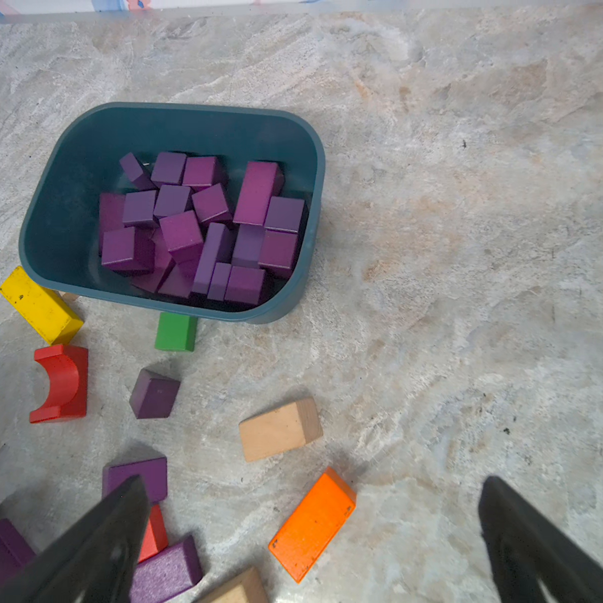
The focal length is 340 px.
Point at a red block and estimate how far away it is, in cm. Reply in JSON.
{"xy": [63, 361], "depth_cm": 30.0}
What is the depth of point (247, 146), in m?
0.304
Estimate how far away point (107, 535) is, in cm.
7.7
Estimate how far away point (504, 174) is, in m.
0.308
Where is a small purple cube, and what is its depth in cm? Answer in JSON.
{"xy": [129, 247], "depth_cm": 29.2}
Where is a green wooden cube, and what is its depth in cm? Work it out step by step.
Location: (177, 327)
Edges: (157, 330), (195, 335)
Apparent size = sqrt((195 - 157)^2 + (335 - 330)^2) = 38 px
Actual size ≈ 3.3 cm
Depth = focal length * actual size / apparent size = 340 * 3.3 / 38 = 29.5 cm
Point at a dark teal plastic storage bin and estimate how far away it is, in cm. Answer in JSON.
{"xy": [237, 134], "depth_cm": 29.3}
